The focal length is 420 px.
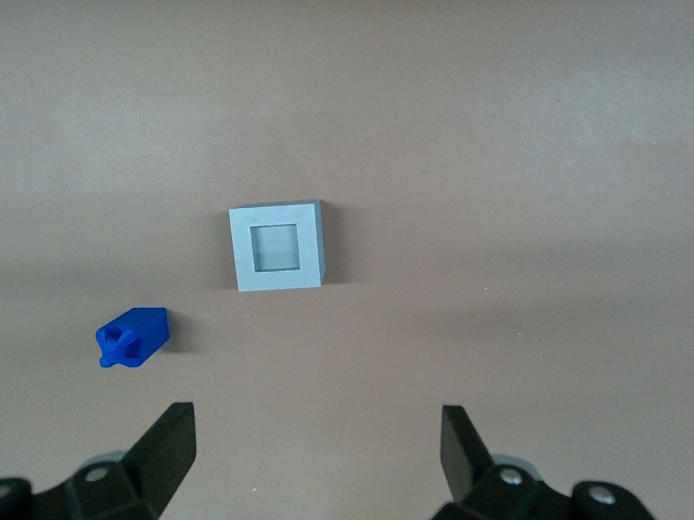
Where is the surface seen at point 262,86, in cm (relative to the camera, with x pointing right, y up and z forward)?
(-10.5, 20.6, 49.0)

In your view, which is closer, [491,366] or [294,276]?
[294,276]

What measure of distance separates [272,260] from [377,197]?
0.505 ft

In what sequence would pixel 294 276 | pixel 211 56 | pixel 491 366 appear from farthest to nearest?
1. pixel 491 366
2. pixel 211 56
3. pixel 294 276

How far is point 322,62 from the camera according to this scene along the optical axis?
1.591 ft

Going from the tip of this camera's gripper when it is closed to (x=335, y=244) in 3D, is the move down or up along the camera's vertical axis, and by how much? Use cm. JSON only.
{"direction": "up", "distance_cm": 7.4}

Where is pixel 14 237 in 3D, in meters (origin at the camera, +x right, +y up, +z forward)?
(-0.425, 0.029, 0.521)

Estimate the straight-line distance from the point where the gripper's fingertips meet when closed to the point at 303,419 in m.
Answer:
0.453

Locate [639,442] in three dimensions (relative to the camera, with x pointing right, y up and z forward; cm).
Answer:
(40.5, -25.7, 58.3)

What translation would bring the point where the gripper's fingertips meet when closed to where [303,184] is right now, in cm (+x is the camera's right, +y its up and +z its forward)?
(-5.0, 14.6, 35.7)

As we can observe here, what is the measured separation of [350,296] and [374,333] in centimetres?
5.9

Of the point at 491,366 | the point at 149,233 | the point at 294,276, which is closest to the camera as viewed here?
the point at 294,276

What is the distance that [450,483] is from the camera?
0.125 meters

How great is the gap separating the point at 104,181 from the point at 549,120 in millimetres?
546

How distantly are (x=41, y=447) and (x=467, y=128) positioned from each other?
2.345 feet

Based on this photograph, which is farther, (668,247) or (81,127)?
(668,247)

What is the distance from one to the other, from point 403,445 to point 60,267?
0.514m

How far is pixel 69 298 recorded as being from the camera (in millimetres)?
537

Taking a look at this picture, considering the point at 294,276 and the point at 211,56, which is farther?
the point at 211,56

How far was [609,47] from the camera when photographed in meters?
0.484

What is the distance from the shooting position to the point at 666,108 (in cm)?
49.7

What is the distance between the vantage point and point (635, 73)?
1.606ft

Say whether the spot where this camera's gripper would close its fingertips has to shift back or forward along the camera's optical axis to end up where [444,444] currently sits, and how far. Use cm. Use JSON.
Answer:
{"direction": "back", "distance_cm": 2.5}

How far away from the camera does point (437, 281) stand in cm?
53.7

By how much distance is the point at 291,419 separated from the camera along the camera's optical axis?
0.572 meters

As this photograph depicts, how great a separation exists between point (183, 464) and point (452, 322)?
457 millimetres

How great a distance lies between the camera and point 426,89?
49.2 centimetres
